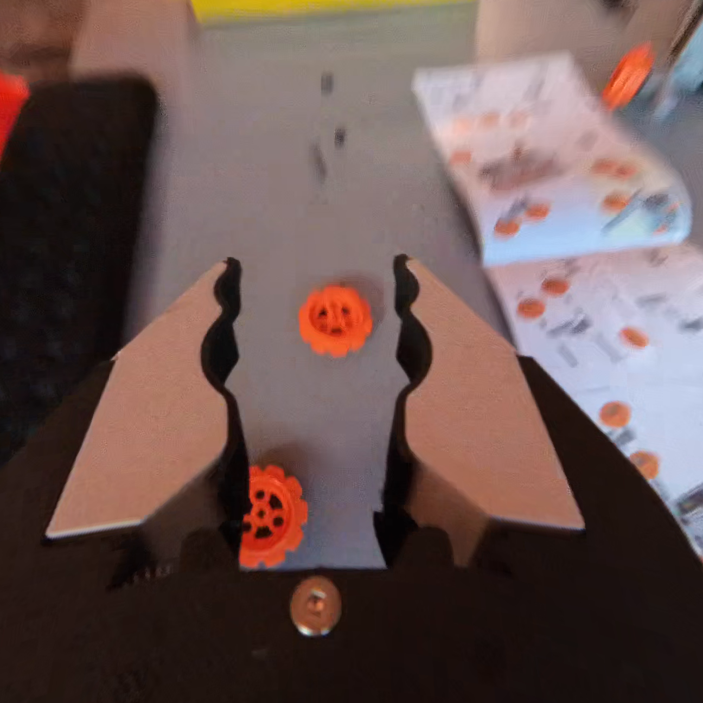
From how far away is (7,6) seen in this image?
1.512m

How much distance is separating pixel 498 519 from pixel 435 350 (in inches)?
1.49

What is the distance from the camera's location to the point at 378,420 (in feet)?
0.747

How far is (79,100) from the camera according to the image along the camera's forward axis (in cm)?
28.6

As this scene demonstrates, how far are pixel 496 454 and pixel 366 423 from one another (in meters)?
0.153

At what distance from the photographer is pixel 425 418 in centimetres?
8.2

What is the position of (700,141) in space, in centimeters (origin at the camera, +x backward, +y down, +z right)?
(-30.5, -14.8, 24.0)

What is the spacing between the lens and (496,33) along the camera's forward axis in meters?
0.354

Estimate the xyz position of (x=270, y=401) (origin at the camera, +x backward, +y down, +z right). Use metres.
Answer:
(-0.230, 0.025, -0.044)

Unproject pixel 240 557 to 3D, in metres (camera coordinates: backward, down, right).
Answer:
(-0.193, 0.085, -0.048)

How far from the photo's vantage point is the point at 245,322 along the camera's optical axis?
0.807 feet

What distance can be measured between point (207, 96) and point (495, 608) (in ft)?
1.234

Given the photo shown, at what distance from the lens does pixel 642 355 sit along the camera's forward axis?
24.0 cm

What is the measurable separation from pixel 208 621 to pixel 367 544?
16.7cm

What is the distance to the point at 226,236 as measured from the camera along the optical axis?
268 millimetres

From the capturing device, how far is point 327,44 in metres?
0.348
